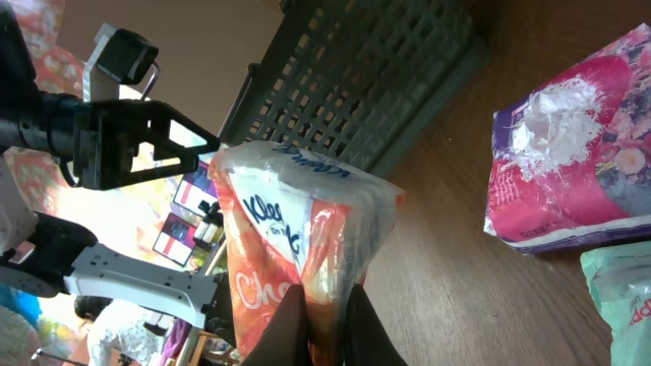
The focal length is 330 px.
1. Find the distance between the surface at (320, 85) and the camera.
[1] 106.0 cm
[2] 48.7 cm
[2] 48.7 cm
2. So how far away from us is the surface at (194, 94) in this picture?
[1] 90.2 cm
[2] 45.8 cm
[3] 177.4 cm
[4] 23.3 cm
[1] 90.2 cm
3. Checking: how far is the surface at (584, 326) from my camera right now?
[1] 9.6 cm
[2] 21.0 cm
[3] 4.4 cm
[2] 21.0 cm
